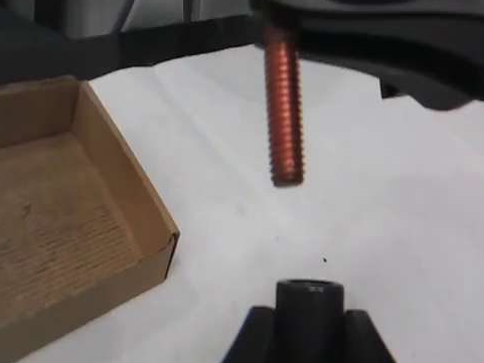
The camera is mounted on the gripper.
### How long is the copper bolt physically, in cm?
3.5

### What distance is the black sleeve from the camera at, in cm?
11.3

